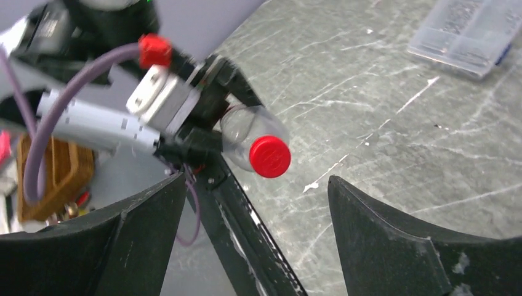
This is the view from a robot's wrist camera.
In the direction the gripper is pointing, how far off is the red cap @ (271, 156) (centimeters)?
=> The red cap @ (271, 156) is 4.0 centimeters ahead.
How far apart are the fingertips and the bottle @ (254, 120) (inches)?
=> 4.5 inches from the fingertips.
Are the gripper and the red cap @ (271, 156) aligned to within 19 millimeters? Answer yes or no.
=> no
